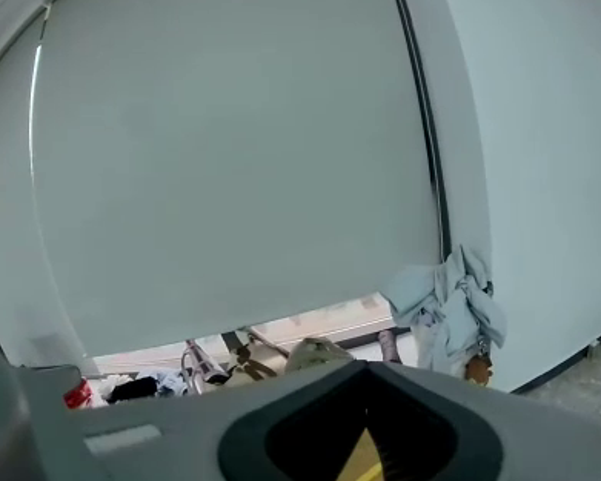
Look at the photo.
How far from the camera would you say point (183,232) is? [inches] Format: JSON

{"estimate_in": 33.4}

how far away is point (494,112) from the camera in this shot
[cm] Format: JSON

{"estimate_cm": 43.8}

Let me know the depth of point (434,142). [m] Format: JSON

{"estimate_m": 0.709}

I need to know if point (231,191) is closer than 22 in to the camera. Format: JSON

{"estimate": false}

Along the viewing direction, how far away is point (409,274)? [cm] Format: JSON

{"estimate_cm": 66.7}

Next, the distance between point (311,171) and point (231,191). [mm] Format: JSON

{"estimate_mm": 280}

